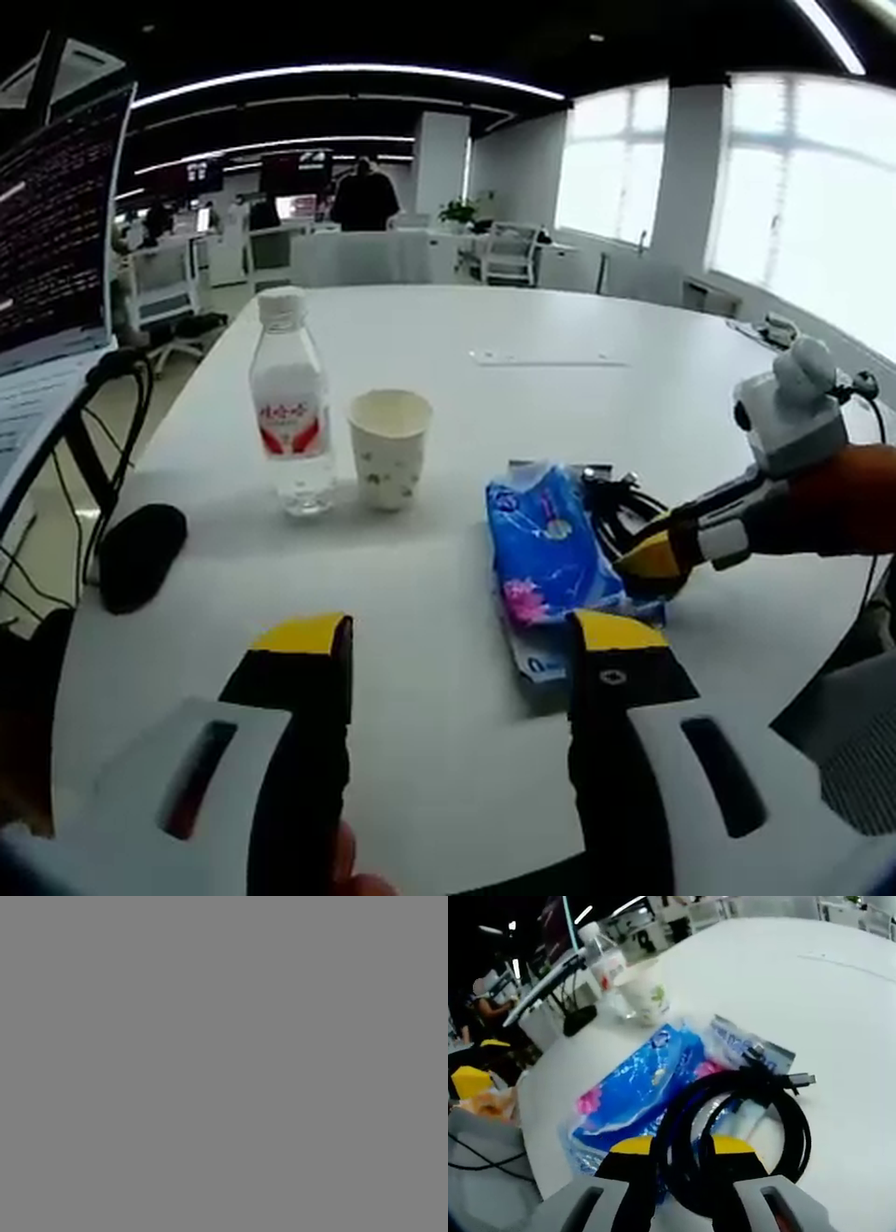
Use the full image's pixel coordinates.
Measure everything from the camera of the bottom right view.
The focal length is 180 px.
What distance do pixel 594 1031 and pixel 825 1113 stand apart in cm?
36.4

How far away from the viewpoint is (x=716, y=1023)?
0.182 m

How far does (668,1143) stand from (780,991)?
232mm

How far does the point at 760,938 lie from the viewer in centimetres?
37.4

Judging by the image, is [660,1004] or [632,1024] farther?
[632,1024]

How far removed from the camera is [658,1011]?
236 millimetres

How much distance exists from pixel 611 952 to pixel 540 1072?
292mm

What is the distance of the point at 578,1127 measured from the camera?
0.118 meters

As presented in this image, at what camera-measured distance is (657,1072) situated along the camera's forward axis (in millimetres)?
152

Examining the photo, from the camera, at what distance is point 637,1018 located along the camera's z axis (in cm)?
29.0

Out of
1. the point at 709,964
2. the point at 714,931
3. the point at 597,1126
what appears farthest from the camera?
the point at 714,931

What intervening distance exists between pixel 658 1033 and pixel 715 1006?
10.0cm

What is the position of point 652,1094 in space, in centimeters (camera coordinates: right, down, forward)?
(-1.5, 2.3, 13.5)

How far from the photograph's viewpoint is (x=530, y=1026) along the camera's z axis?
49.77 inches

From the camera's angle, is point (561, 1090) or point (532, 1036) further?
point (532, 1036)

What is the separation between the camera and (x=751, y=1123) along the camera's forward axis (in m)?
0.118

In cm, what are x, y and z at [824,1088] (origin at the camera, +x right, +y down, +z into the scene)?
(12.5, 2.2, 11.0)
